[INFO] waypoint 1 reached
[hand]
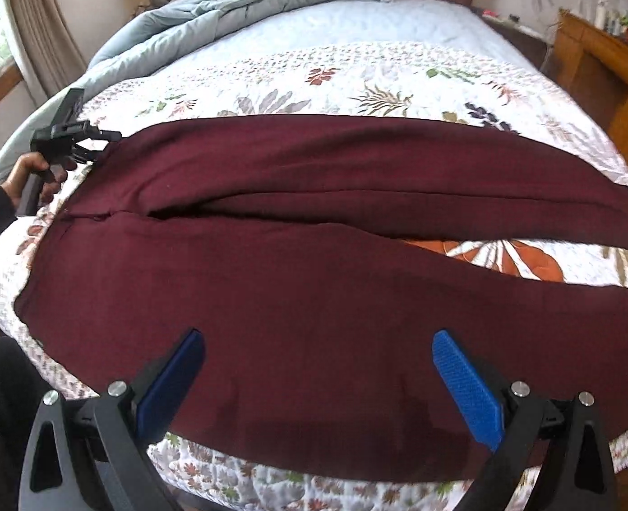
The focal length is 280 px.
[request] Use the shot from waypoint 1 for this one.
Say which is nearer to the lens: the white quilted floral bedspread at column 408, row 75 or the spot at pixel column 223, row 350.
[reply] spot at pixel column 223, row 350
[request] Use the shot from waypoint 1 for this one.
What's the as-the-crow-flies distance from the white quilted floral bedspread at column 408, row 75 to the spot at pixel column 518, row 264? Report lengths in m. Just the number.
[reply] 0.366
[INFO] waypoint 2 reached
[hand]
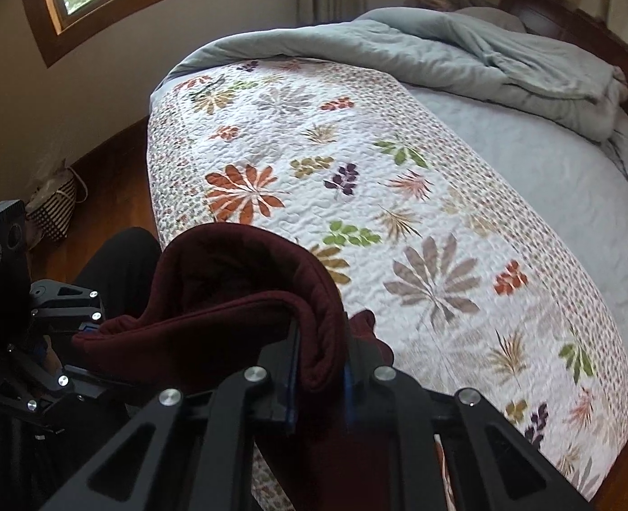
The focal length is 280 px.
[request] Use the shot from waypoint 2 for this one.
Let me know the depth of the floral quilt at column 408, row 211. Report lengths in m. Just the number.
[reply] 0.512
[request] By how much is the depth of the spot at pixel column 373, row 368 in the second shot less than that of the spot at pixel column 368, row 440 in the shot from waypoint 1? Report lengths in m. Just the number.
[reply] 0.063
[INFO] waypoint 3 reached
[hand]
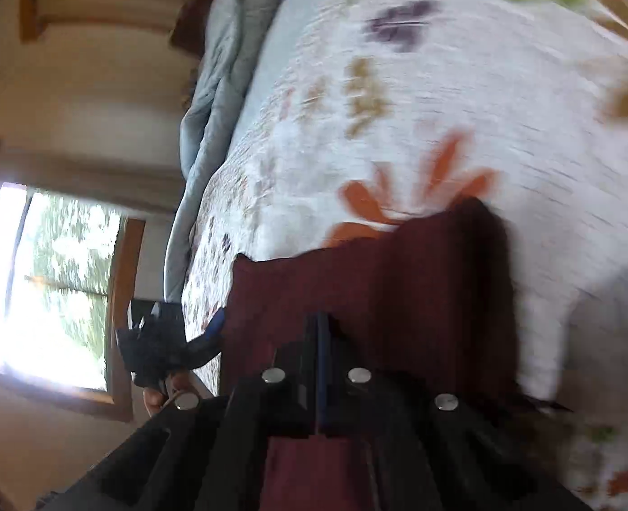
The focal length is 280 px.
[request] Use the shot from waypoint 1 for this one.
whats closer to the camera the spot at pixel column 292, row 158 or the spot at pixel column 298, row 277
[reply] spot at pixel column 298, row 277
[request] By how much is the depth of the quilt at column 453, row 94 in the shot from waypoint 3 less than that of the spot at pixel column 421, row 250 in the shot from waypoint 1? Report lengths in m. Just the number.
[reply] 0.071
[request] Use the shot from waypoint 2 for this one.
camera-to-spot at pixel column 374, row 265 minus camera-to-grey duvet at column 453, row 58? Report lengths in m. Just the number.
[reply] -0.236
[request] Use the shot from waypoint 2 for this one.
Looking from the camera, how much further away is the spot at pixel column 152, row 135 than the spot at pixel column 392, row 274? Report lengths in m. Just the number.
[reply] 0.229
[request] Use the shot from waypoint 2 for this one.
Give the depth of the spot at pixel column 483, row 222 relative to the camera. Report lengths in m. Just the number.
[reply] 0.495
